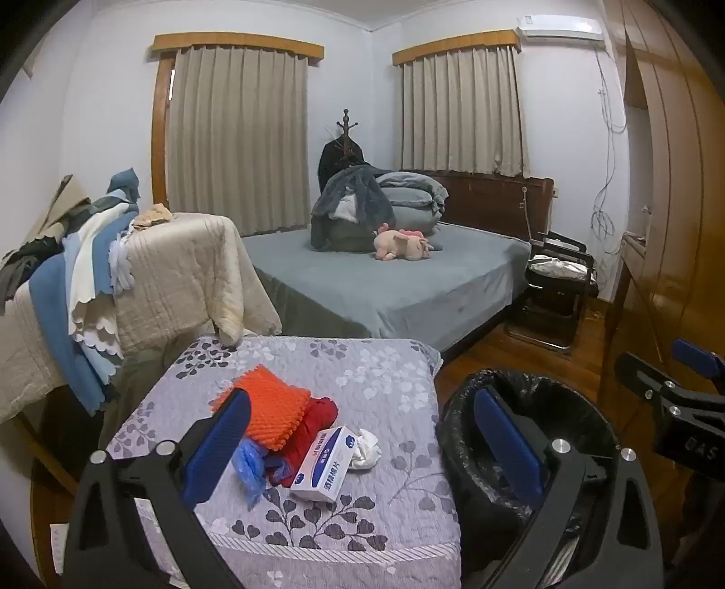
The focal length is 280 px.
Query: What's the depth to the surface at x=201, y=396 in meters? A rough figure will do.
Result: That's 0.5 m.
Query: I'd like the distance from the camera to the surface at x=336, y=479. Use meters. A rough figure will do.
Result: Approximately 0.3 m.
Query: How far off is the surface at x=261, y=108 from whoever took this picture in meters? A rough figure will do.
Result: It's roughly 2.0 m from the lens.
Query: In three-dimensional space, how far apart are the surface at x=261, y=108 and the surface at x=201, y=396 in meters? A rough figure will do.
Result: Roughly 2.7 m.
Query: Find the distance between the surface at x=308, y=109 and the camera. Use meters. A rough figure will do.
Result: Approximately 2.4 m.
